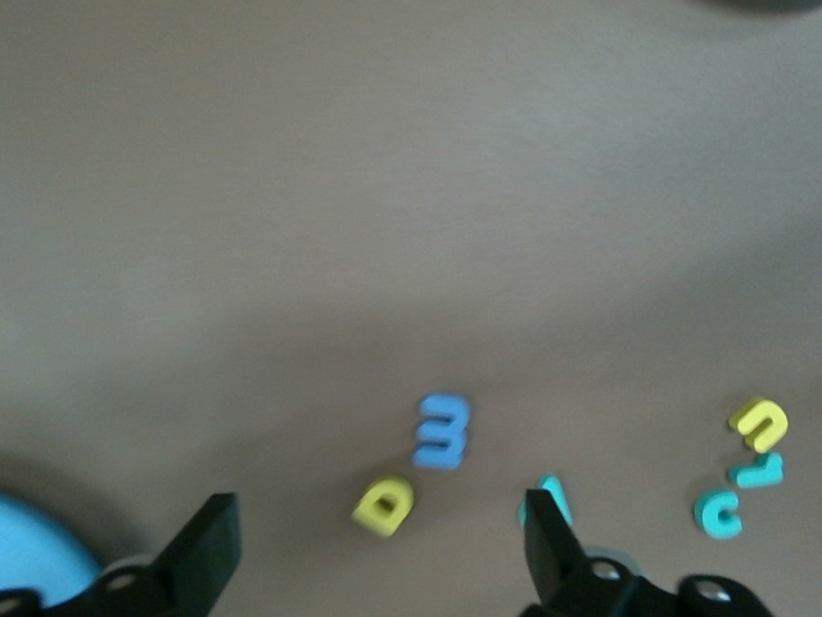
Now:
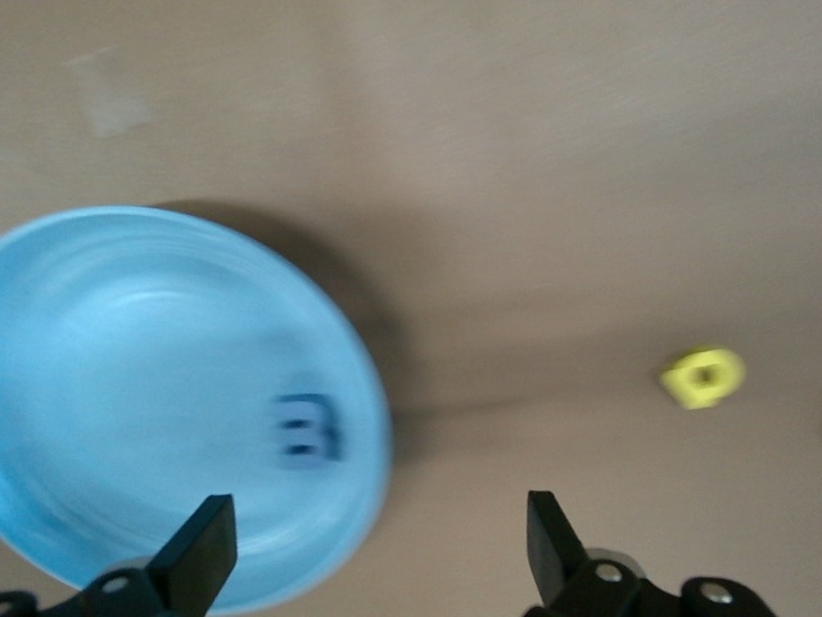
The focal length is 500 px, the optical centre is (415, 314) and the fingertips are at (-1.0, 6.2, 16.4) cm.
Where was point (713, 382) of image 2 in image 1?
[393, 509]
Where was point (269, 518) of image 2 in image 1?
out of view
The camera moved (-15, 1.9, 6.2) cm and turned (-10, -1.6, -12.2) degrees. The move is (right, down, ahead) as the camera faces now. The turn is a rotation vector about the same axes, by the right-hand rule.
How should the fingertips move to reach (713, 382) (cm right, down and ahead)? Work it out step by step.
Same point in image 1: (393, 509)
Lens distortion: small
Without the rotation = (393, 509) rotated by (10, 1.6, 12.2) degrees = (378, 407)
Parallax in x = 378 - 713 = -335 px
Pixels from centre = 378 - 415 = -37 px
Depth = (focal length * move right - pixels from centre * move ahead) / parallax = (500 * (-15) - (-37) * 6.2) / (-335) = (-7500 - (-229.4)) / (-335) = -7270.6 / (-335) = 21.7 cm
Right of the camera ≈ 13.1 cm
Down from the camera ≈ 3.0 cm
From the fingertips = (right, down, depth) - fingertips = (13.1, 3.0, 21.7) - (-1.0, 6.2, 16.4) = (14.1, -3.2, 5.3) cm
Is that point where the fingertips would close? no
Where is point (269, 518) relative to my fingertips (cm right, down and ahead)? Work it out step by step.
Same point in image 1: out of view, so can't triangulate
Estimated depth ≈ 24.6 cm
Right of the camera ≈ -7.2 cm
Down from the camera ≈ 10.2 cm
From the fingertips = (right, down, depth) - fingertips = (-7.2, 10.2, 24.6) - (-1.0, 6.2, 16.4) = (-6.2, 4.0, 8.2) cm
Is that point where the fingertips would close? no
